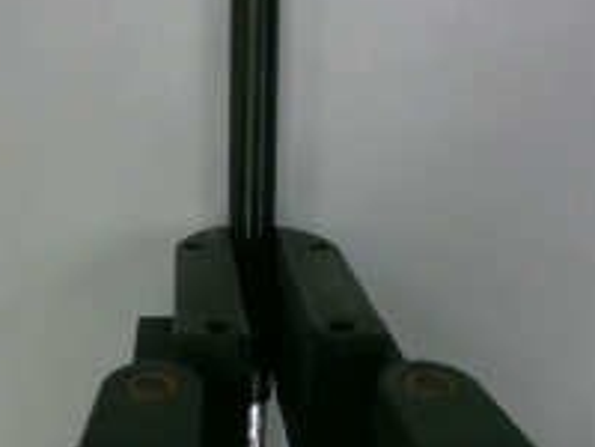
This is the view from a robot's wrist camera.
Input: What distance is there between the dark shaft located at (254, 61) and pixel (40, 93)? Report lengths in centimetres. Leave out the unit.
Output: 3.5
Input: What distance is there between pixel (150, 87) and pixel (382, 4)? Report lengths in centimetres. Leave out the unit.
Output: 3.9
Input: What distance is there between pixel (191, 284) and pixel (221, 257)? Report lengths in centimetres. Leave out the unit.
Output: 0.8
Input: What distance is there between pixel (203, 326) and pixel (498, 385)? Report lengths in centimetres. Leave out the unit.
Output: 6.7
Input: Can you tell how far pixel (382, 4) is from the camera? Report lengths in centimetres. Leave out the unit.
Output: 10.6
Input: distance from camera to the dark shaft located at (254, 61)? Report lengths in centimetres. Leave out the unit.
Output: 9.9
